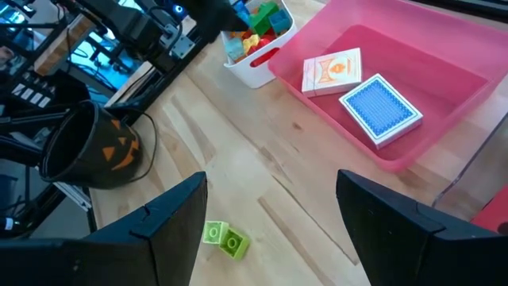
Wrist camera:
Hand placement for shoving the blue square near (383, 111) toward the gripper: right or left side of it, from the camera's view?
right
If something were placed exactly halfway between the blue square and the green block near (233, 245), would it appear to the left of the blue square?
yes
